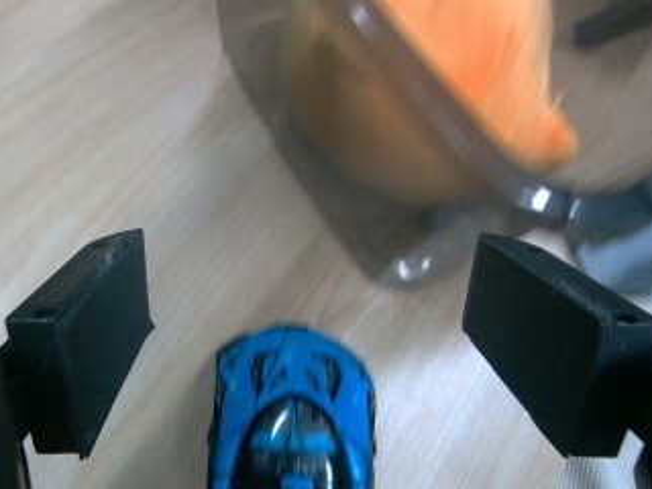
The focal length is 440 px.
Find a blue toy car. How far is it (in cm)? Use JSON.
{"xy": [292, 428], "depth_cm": 17.1}
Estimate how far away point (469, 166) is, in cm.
15.2
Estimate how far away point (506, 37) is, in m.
0.151
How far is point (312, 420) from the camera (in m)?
0.173
